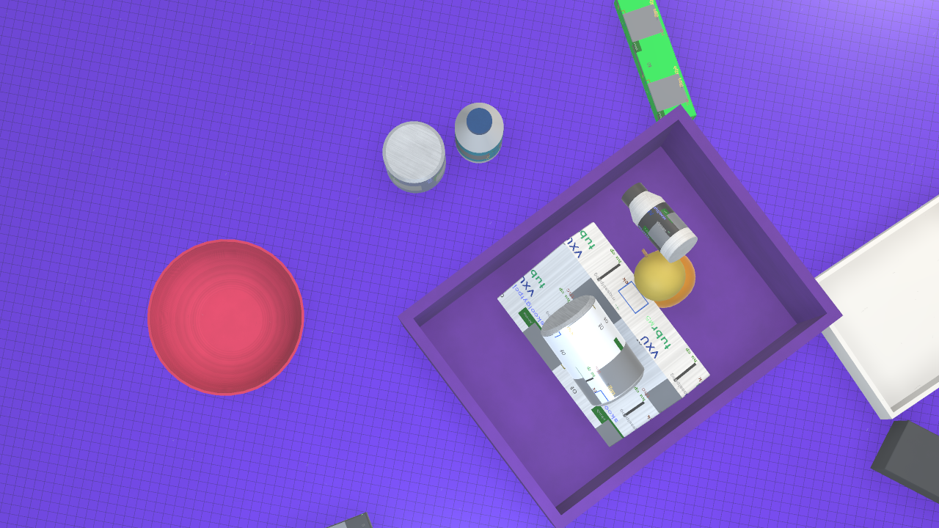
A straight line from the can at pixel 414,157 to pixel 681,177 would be 34 cm long.
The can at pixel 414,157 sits 248 cm from the camera.
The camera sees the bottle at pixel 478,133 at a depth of 243 cm.
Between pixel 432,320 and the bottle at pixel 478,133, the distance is 27 cm.
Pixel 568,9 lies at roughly 260 cm from the camera.
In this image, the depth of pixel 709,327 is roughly 257 cm.
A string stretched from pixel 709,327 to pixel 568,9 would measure 43 cm.
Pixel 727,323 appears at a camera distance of 257 cm.
